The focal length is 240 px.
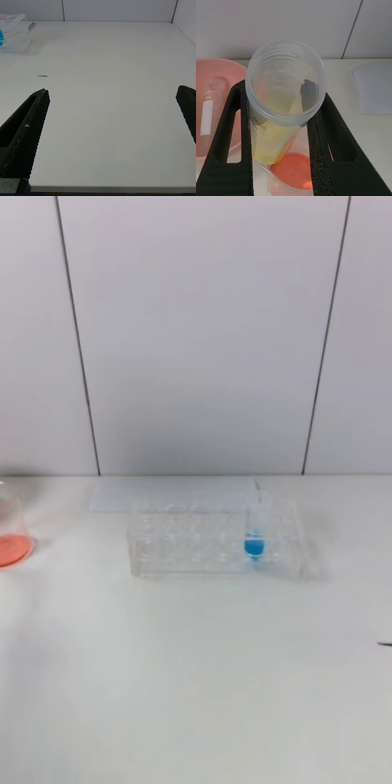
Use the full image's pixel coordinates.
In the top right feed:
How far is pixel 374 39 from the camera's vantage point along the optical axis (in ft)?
1.390

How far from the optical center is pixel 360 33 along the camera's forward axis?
0.412 meters

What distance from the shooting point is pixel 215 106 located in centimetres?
32.3

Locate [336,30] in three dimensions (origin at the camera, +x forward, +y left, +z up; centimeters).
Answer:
(40.2, -6.5, 10.8)

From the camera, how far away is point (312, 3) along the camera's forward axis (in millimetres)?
353

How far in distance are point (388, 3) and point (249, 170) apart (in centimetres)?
36.3

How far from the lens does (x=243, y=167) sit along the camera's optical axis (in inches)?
3.03

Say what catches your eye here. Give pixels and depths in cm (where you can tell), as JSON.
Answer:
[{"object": "empty clear tube", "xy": [208, 112]}, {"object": "beaker", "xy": [281, 191]}, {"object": "yellow tube", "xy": [273, 131], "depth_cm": 11.1}]

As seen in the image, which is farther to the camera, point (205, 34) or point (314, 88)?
point (205, 34)

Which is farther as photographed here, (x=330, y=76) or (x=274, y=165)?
(x=330, y=76)

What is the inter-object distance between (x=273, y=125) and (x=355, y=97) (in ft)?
1.061

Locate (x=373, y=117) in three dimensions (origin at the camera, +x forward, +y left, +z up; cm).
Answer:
(39.2, -11.9, -2.9)

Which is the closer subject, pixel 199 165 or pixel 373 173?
pixel 373 173

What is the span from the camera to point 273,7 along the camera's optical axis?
13.85 inches

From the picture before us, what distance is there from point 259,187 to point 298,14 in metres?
0.254

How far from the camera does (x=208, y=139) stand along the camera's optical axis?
0.986ft

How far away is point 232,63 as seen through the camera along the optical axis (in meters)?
0.334

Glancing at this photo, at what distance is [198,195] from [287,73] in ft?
0.228
